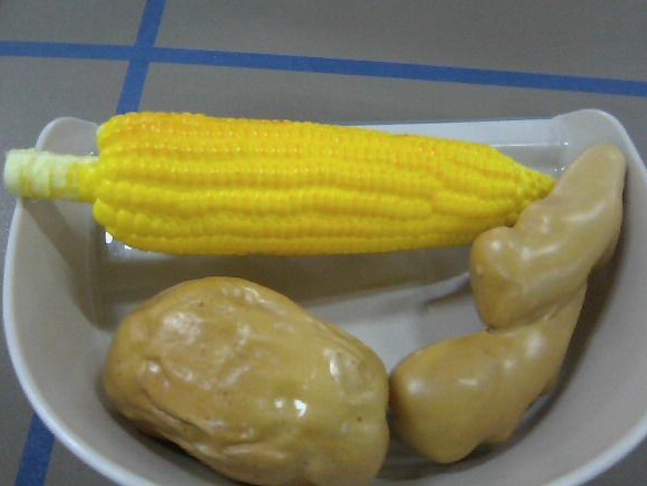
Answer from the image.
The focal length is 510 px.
Operator: Calculate the distance from the surface at x=78, y=340 to the corn at pixel x=292, y=185. A rough figure will do.
Robot: about 91 mm
Operator: Less than 70 mm between the lens and the corn at pixel x=292, y=185? Reply YES or NO.
Robot: NO
Operator: nearer the camera? the surface at x=9, y=141 or the surface at x=78, y=340
Robot: the surface at x=78, y=340
Operator: Give the depth of the surface at x=371, y=370 relative to the camera. A rough figure will do.
Robot: about 142 mm
